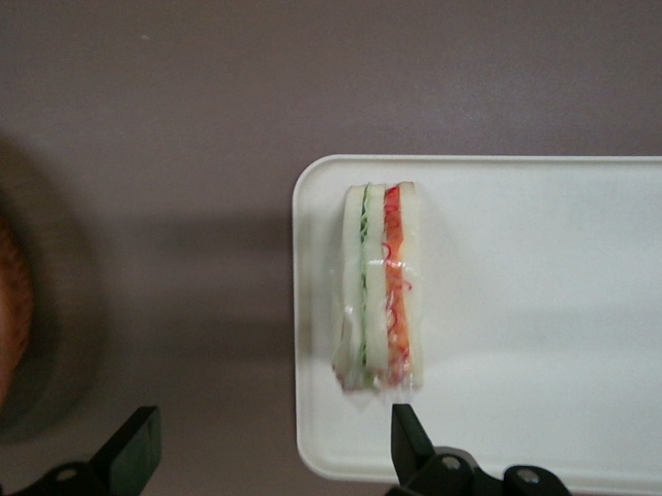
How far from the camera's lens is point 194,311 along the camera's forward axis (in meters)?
0.333

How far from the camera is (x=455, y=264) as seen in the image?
307mm

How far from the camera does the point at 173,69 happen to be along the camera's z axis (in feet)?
0.976

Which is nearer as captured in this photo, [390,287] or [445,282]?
[390,287]

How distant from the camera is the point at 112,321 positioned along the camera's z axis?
0.339 meters

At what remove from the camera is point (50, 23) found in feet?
0.977

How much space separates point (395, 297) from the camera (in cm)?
23.6

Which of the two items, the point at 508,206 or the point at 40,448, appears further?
the point at 40,448

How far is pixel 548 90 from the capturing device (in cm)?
28.0

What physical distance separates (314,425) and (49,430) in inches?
9.63

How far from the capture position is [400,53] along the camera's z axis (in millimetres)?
283

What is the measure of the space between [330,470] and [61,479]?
29.4cm

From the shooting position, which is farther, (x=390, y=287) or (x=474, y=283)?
(x=474, y=283)

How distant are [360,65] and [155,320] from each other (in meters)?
0.260

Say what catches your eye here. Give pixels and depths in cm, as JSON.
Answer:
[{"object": "cream rectangular tray", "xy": [539, 270], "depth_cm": 30.3}, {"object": "layered triangular sandwich", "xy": [379, 288], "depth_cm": 23.6}]

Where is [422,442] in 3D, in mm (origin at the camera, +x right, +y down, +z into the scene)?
(26, 55, 115)

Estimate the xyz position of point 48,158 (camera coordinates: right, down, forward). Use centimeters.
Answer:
(-22.7, -7.5, 31.6)

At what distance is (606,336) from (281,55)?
325 mm
